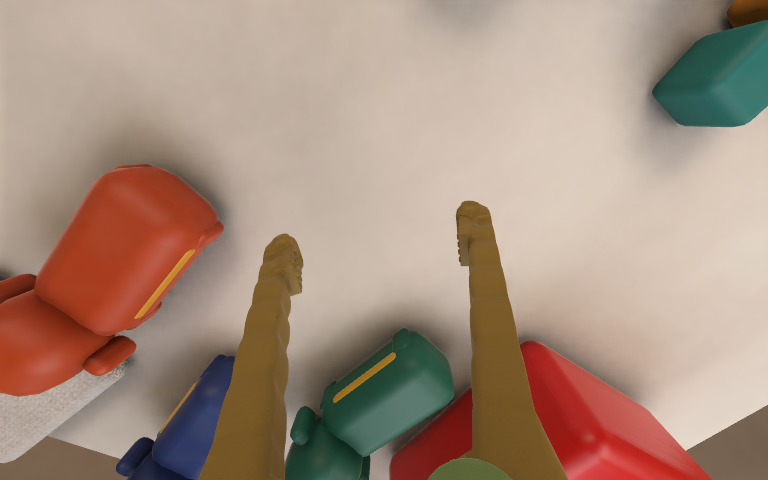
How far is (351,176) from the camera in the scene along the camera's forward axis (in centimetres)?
24.1

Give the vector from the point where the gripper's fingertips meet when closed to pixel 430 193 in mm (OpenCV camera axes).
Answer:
(46, -39, 75)

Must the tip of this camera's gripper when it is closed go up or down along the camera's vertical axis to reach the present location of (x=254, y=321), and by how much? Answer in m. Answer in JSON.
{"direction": "down", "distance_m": 0.032}

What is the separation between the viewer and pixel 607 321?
308 mm

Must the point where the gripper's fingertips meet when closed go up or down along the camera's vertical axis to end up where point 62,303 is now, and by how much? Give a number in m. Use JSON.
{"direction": "down", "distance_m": 0.051}

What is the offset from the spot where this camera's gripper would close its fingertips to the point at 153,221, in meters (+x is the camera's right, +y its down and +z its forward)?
(-0.155, -0.010, 0.018)

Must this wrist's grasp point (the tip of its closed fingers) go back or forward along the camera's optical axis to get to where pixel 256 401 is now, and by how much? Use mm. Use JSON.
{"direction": "back", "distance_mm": 105}

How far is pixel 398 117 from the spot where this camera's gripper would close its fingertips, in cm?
10.9

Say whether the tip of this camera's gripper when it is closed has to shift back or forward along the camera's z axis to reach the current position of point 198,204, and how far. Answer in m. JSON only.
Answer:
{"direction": "forward", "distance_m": 0.047}

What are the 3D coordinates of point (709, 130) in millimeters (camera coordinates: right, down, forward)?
(270, -91, 230)

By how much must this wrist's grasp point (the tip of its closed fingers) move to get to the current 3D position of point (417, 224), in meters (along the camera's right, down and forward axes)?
(0.036, -0.012, 0.086)

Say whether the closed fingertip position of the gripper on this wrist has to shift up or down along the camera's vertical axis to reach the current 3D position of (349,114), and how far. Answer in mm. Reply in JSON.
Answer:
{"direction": "up", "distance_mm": 97}

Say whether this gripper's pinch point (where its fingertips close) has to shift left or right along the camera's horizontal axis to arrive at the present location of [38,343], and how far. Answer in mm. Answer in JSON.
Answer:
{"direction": "left", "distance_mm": 242}

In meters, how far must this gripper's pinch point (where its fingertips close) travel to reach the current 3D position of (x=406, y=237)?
0.095

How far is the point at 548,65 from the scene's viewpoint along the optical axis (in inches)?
8.26

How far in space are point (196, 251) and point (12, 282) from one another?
14.4 cm

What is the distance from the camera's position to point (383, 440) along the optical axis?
28.2cm

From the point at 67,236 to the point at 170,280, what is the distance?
0.068 metres

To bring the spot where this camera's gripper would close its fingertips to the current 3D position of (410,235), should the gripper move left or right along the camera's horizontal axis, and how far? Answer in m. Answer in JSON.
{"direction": "right", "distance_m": 0.029}

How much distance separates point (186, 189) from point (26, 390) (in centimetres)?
18.6
